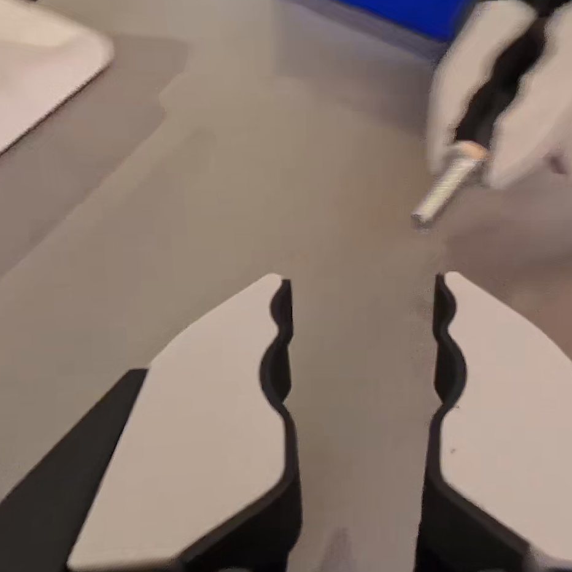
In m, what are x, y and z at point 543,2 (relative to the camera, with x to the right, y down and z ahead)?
(0.116, -0.125, 0.209)

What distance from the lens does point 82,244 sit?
321 millimetres

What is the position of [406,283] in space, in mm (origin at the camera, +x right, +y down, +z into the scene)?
(78, -1, 297)

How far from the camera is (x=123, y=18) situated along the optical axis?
0.434 metres

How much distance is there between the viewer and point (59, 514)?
0.234 ft

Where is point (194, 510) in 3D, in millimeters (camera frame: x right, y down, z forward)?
(-11, 31, 69)

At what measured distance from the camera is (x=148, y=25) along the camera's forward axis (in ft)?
1.408

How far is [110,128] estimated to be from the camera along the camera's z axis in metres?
0.371

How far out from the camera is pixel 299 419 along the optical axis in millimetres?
258

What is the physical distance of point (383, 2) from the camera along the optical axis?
42.0cm

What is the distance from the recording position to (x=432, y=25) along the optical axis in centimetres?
41.0

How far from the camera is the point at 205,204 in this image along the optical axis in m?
0.334
